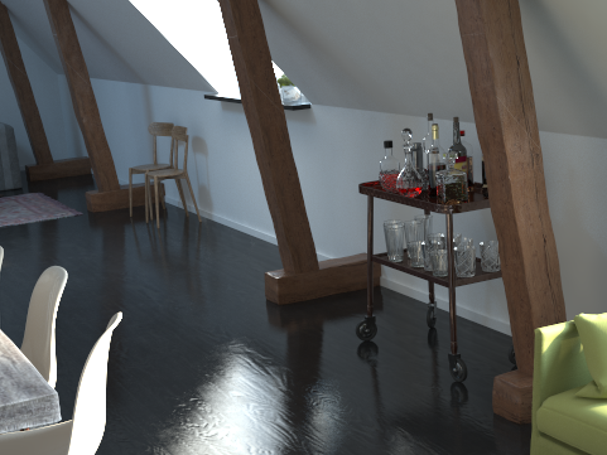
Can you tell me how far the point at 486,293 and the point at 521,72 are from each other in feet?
5.42

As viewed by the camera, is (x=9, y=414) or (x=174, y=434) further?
(x=174, y=434)

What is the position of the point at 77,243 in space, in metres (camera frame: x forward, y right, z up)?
(7.88, -1.58, -0.12)

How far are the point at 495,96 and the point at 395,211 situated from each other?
214 cm

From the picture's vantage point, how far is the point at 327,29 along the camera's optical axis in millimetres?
5422

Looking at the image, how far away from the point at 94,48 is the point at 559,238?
5843 mm

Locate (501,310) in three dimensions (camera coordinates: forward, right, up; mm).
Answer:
(5124, 912, -384)

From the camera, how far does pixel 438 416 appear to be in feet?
13.7

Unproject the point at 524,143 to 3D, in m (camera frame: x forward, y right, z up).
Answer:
(3.84, 0.76, 0.29)

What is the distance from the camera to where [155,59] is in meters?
8.34

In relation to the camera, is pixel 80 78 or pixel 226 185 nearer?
pixel 226 185

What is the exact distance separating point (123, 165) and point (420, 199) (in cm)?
601

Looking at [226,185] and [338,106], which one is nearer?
[338,106]

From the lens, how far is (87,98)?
8.92 meters

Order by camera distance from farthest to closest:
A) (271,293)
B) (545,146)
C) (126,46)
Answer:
1. (126,46)
2. (271,293)
3. (545,146)

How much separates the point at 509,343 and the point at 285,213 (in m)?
1.46

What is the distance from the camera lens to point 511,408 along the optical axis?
4048 mm

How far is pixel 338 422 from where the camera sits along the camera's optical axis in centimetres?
419

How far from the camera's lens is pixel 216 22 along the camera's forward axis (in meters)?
7.77

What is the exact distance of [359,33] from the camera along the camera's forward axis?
5185 millimetres

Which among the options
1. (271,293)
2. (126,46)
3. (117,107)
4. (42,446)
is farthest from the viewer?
(117,107)

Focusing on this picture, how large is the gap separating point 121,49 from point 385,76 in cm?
395

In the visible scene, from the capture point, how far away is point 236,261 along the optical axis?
22.8 ft
